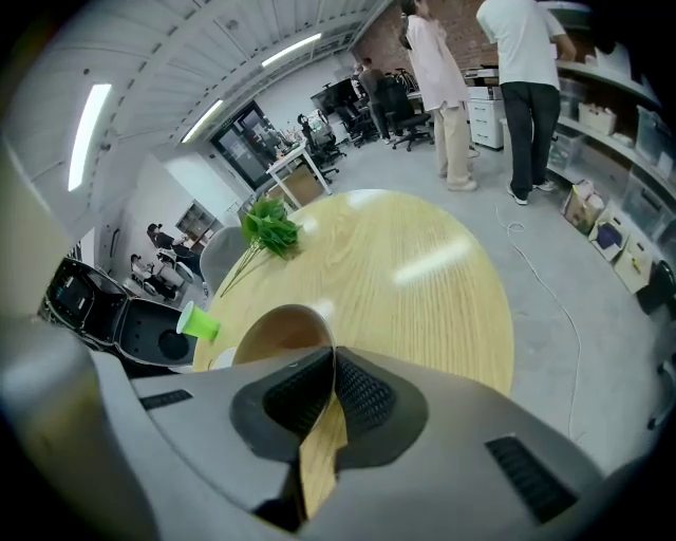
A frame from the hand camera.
The green cup at pixel x=196, y=321 is at a depth of 25 centimeters.
The distance separating pixel x=289, y=184 and the green cup at pixel x=196, y=321 is roughly 234 centimeters.
The distance separating pixel x=316, y=189 and pixel x=318, y=132 is roughly 173 centimeters.
In the real scene, pixel x=268, y=261 and pixel x=355, y=152 are separated by 380 centimeters, point to point.
